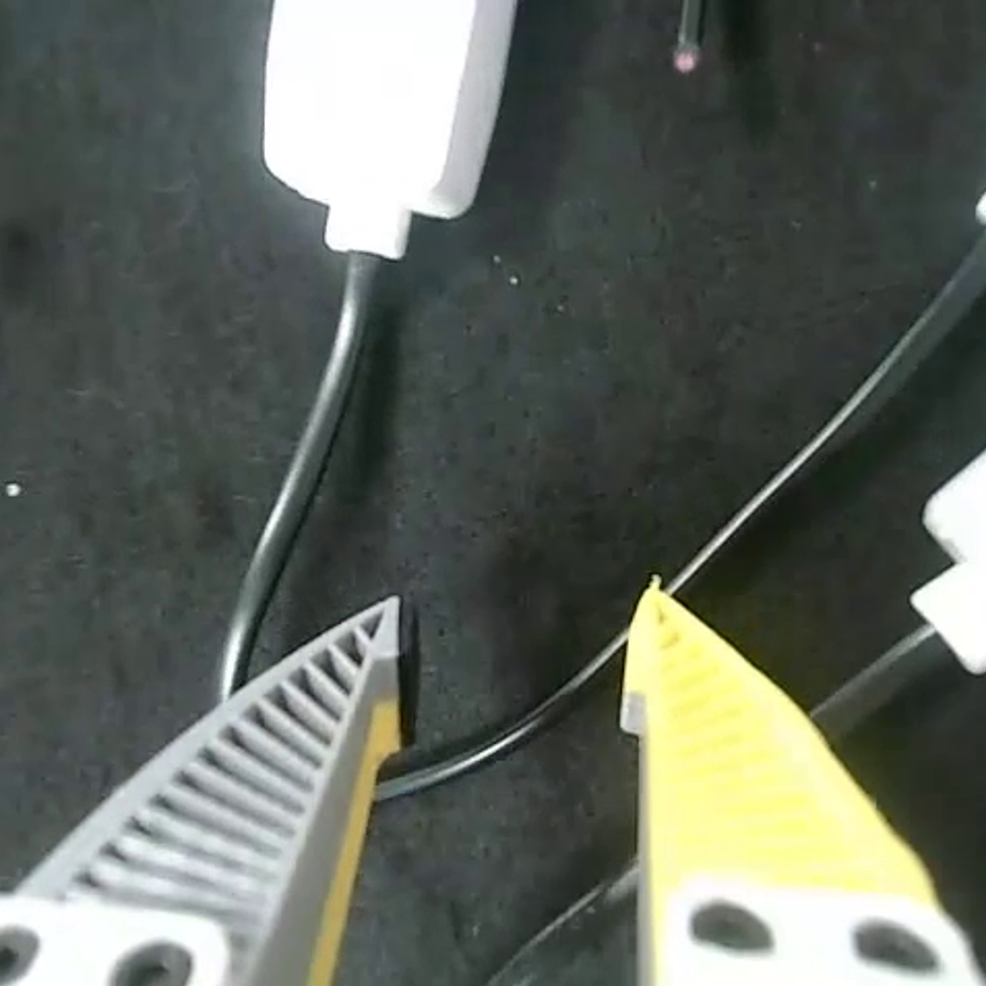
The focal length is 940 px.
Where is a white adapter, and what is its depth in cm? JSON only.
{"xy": [385, 87], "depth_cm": 12.9}
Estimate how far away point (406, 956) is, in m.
0.147
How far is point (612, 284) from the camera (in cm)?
13.8
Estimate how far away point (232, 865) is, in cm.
8.3
